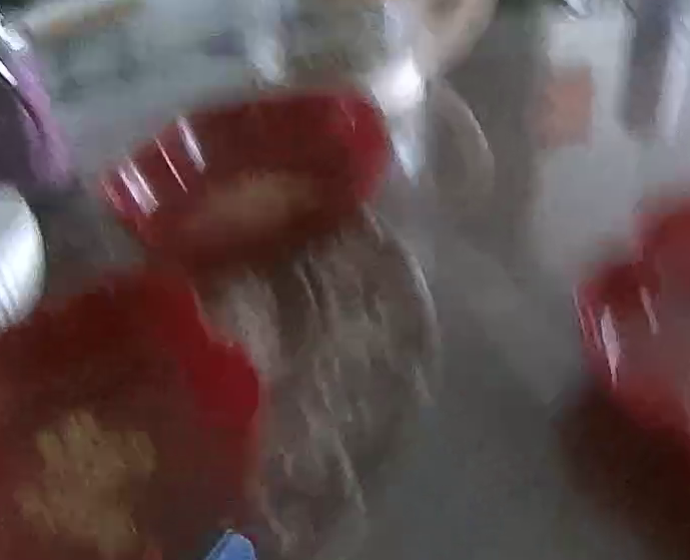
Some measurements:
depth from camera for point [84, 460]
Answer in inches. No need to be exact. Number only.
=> 10
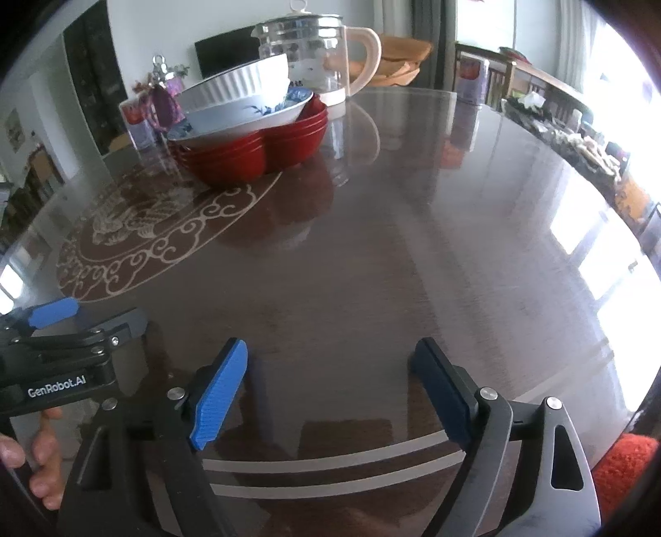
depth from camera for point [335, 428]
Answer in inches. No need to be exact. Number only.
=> 4
